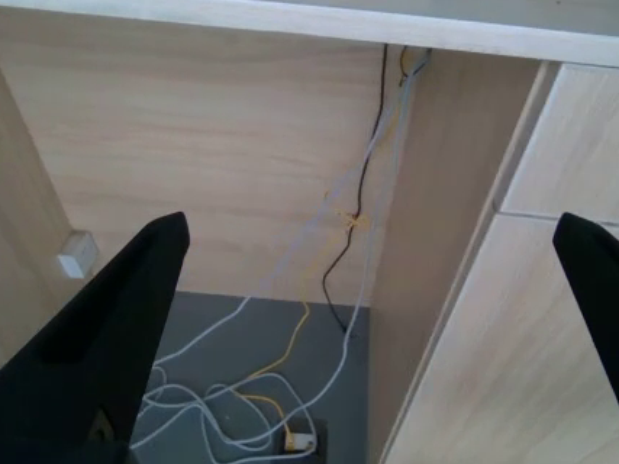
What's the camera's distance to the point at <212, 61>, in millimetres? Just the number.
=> 883
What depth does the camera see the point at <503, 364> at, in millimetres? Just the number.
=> 546
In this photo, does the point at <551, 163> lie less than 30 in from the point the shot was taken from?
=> yes
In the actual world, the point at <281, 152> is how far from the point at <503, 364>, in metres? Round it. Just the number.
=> 0.61
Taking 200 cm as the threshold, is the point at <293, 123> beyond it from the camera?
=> no
